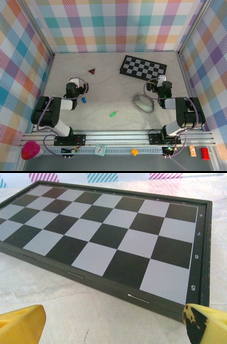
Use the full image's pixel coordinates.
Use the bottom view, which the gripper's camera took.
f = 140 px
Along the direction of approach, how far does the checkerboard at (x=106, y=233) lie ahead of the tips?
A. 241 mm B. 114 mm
B. 114 mm
